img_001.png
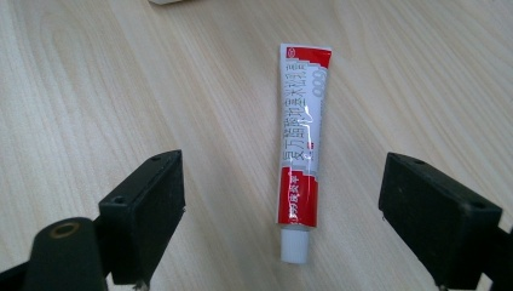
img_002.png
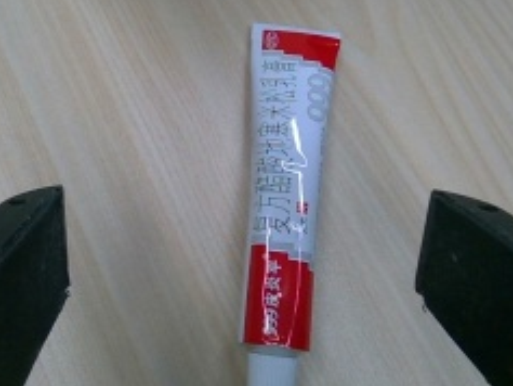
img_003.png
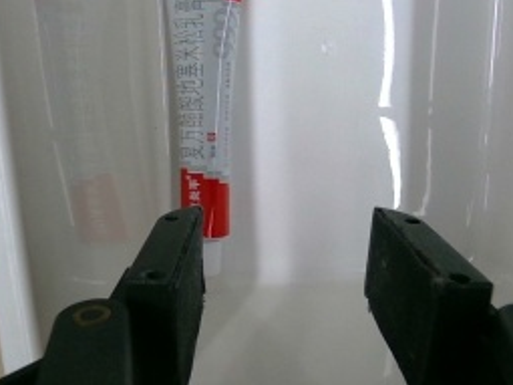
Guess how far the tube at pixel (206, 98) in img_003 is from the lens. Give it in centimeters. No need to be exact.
18 cm.
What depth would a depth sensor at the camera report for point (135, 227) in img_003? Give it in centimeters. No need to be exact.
21 cm.
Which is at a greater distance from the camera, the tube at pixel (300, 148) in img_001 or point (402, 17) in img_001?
Point (402, 17) in img_001.
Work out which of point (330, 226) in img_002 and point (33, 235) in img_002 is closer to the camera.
Point (33, 235) in img_002.
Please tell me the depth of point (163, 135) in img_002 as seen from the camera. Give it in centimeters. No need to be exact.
16 cm.
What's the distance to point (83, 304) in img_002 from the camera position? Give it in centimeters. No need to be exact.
14 cm.
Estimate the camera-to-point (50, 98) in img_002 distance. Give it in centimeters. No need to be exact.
16 cm.
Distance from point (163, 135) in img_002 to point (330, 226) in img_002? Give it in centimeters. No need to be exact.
7 cm.
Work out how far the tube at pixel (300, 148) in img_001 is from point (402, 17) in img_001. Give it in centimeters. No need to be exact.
15 cm.
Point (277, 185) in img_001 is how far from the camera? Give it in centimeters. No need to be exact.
16 cm.
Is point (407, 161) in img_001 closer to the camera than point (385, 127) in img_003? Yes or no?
Yes.
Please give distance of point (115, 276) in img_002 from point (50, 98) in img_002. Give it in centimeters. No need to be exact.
7 cm.
